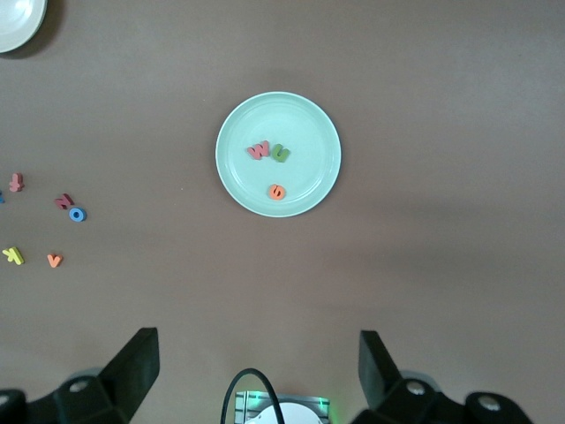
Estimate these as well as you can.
required lateral move for the green plate at pixel (305, 119): right
gripper advance to level with the green plate at pixel (305, 119) (millimeters): 396
wrist frame vert delta from the gripper axis to the green plate at pixel (305, 119) (millimeters; count down as positive): -163
